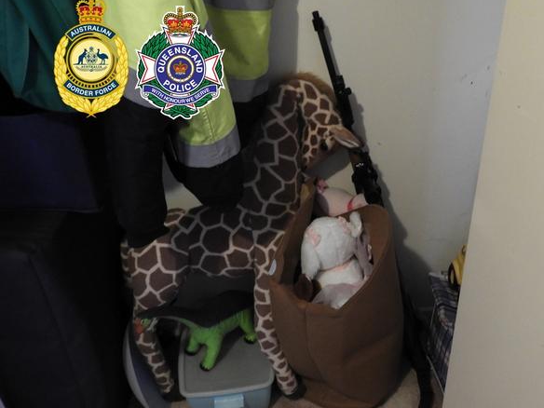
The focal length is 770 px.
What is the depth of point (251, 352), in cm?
217.4
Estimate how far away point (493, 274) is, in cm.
151.8
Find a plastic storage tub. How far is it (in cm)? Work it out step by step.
Location: (226, 380)
Edge pixels: (179, 383), (273, 377)
Size in pixels = √((273 − 179)² + (383 − 377)²) = 94 px
Actual size ≈ 25.6 cm
Depth = focal length × actual size ÷ size in pixels = 770 × 25.6 ÷ 94 = 209.7 cm
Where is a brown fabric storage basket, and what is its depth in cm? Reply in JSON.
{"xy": [346, 332], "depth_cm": 189.4}
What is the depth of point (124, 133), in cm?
152.1
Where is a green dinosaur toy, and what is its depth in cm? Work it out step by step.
Location: (209, 323)
Edge pixels: (142, 327), (253, 320)
Size in pixels = √((253 − 142)² + (327 − 320)²) = 111 px
Actual size ≈ 30.5 cm
Depth = focal length × actual size ÷ size in pixels = 770 × 30.5 ÷ 111 = 211.6 cm
